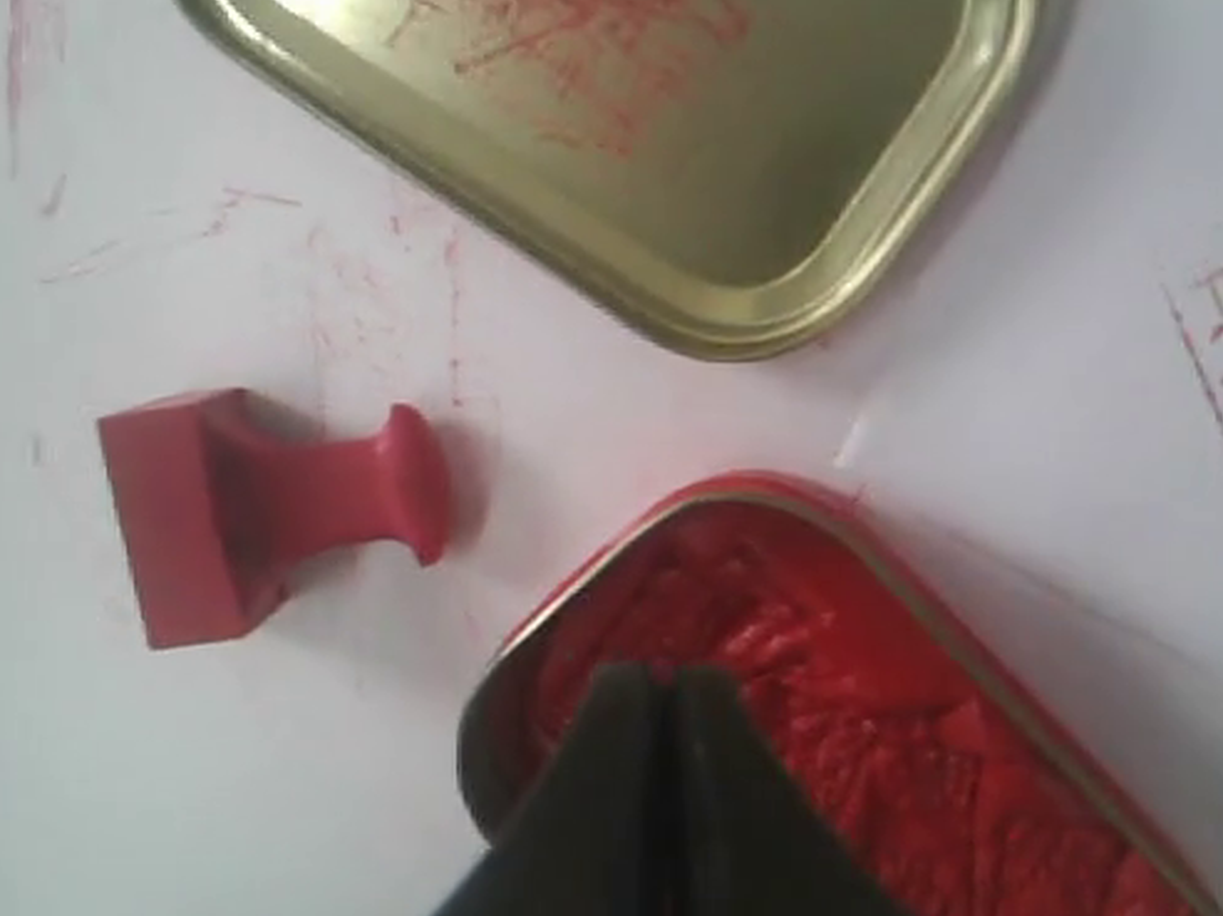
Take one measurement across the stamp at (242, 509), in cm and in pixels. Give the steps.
Real span ≈ 5.4 cm
Opposite edges: (122, 538), (448, 461)
Span in the image = √((448 − 122)² + (538 − 461)²) = 335 px
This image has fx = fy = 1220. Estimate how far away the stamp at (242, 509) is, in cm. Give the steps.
Distance from the camera = focal length × real span ÷ span in the image = 1220 × 5.4 ÷ 335 = 19.7 cm
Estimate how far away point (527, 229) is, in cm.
20.2
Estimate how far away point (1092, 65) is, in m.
0.182
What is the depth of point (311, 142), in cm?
20.9
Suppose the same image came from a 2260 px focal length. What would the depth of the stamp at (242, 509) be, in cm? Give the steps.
Distance from the camera = focal length × real span ÷ span in the image = 2260 × 5.4 ÷ 335 = 36.4 cm
